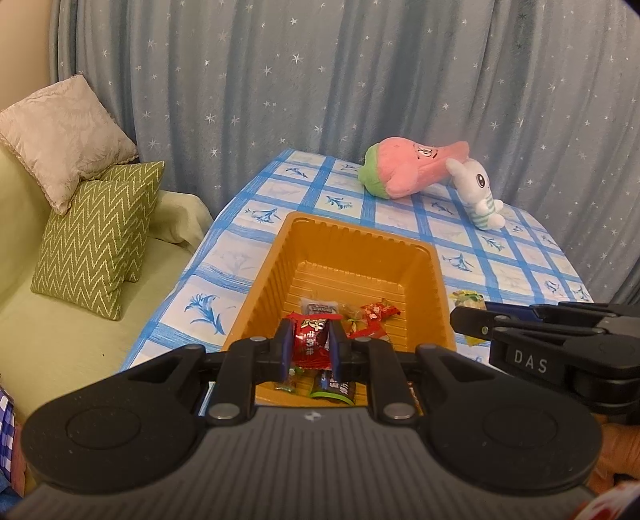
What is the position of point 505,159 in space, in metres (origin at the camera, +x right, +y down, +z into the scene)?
(0.563, -0.271, 0.705)

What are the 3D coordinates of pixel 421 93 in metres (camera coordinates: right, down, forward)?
(0.319, -0.463, 0.738)

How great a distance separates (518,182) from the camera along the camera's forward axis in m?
0.79

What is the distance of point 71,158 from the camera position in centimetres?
63.8

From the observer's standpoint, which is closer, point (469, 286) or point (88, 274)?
point (469, 286)

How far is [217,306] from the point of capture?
34.4 cm

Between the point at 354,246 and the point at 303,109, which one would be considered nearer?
the point at 354,246

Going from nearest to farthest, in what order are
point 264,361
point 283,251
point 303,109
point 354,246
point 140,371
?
point 140,371, point 264,361, point 283,251, point 354,246, point 303,109

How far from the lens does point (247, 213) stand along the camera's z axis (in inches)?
20.17

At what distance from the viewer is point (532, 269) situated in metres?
0.51

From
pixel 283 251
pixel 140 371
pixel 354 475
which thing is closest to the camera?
pixel 354 475

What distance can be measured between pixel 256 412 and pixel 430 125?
0.83m

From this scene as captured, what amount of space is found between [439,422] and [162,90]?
1095 millimetres

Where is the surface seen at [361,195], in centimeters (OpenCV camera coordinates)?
(10.8, -12.6, 64.0)

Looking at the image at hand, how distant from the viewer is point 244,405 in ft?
0.20

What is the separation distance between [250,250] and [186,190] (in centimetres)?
76.5

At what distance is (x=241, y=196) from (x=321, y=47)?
483 millimetres

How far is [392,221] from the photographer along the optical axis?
56.8 centimetres

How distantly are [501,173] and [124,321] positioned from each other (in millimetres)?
1140

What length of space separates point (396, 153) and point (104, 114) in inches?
39.15

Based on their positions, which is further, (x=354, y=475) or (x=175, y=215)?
(x=175, y=215)

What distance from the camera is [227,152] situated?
35.52 inches

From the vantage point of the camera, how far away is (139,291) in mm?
753
